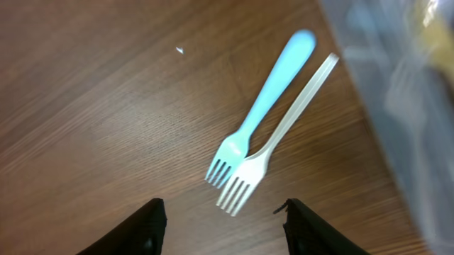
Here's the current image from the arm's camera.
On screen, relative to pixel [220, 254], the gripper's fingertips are higher.
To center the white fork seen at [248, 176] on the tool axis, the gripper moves 0.9 in to the right and 2.8 in down.
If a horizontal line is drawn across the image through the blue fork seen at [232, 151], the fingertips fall below it.
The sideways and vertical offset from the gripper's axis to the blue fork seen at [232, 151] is 0.3 in to the right and 1.9 in down.
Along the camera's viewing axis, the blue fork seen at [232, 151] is 8.9 in out.
